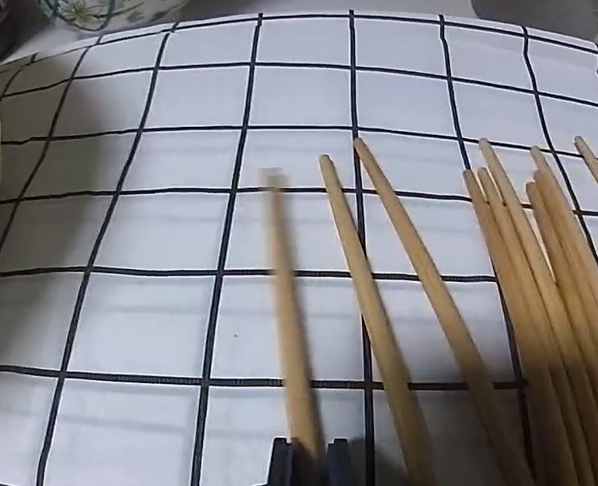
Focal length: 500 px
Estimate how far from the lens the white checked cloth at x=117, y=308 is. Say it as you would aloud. fifteen centimetres
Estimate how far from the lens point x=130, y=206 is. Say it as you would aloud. eighteen centimetres
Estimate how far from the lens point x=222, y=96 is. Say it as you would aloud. twenty-two centimetres
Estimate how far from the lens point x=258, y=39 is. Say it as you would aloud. twenty-three centimetres
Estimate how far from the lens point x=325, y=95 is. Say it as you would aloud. twenty-two centimetres
